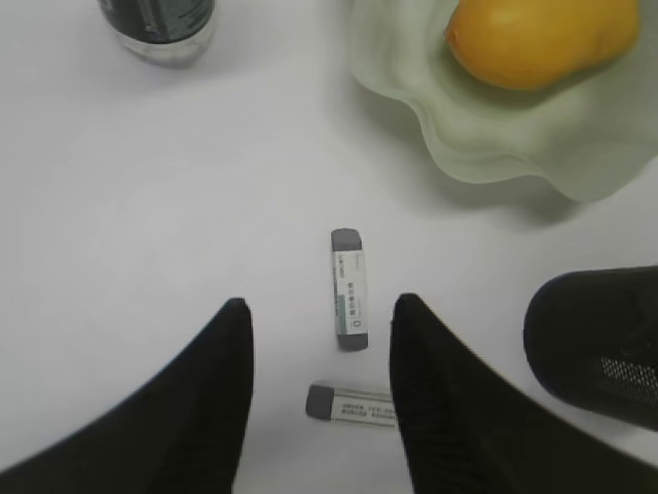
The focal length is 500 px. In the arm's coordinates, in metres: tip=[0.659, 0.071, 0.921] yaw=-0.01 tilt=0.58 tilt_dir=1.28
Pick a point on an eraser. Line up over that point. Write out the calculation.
Eraser: pixel (351, 292)
Going straight down, the gripper lands at: (271, 311)
Offset right in the picture ≈ 0.040 m
Offset up in the picture ≈ 0.009 m
Picture right, in the arm's axes = (cos(yaw), sin(yaw)) = (cos(-0.01), sin(-0.01)) = (1.000, -0.010)
Picture up, in the arm's axes = (-sin(yaw), cos(yaw)) = (0.010, 1.000)
Move = offset right × picture right + offset up × picture up = 0.040 × (1.000, -0.010) + 0.009 × (0.010, 1.000) = (0.040, 0.009) m
New position = tip + move = (0.659, 0.071) + (0.040, 0.009) = (0.699, 0.080) m
Length of the move = √(0.040² + 0.009²) = 0.041 m
Lined up before the move (within 0.02 m)? 0.041 ≥ 0.02, so no
